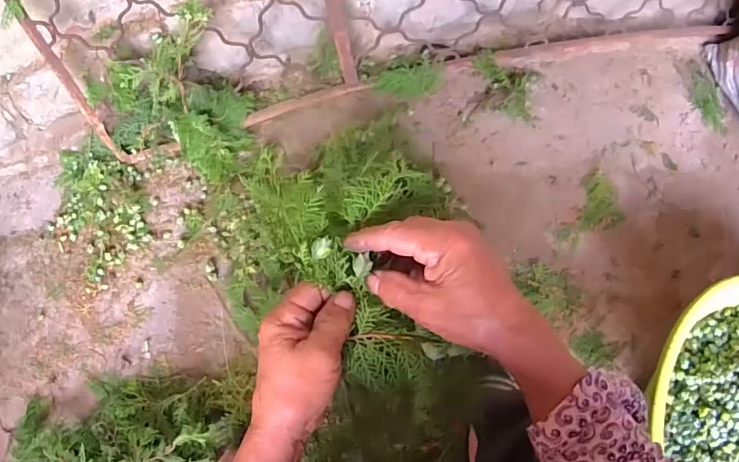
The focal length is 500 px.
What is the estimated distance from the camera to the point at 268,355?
31.2 centimetres

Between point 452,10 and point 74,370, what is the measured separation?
106.4 cm

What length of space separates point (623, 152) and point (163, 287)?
978 millimetres

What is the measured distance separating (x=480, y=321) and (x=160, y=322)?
2.379 ft

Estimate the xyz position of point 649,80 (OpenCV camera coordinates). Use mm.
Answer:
(704, -376, 1049)

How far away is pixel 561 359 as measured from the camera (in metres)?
0.290

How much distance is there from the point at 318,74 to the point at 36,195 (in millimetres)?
747

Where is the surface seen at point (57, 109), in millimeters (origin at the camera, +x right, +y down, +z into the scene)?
(-710, -292, 951)

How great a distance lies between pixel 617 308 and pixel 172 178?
918mm

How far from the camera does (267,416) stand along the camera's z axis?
11.85 inches

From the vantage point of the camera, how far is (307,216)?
0.334 meters

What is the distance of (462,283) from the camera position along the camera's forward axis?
0.978ft

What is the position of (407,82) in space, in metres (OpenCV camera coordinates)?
(0.083, -0.313, 1.009)

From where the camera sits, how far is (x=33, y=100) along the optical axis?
0.913 m

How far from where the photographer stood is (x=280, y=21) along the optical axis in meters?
0.931

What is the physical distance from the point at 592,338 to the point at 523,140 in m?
0.422

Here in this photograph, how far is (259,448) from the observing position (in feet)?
0.973

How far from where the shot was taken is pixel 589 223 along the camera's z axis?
888mm
